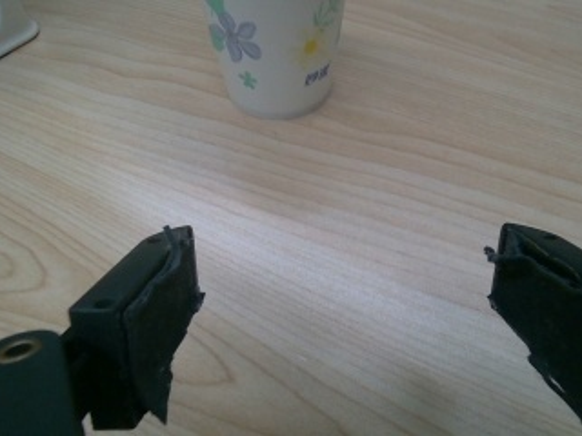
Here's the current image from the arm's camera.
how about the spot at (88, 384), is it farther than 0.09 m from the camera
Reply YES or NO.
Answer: NO
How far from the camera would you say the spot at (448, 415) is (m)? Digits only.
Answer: 0.116
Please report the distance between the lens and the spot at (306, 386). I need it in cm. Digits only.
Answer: 12.2
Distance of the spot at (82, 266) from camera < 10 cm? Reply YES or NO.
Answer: NO
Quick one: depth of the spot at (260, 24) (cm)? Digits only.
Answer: 14.9
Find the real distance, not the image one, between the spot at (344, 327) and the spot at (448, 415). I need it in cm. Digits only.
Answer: 4.0
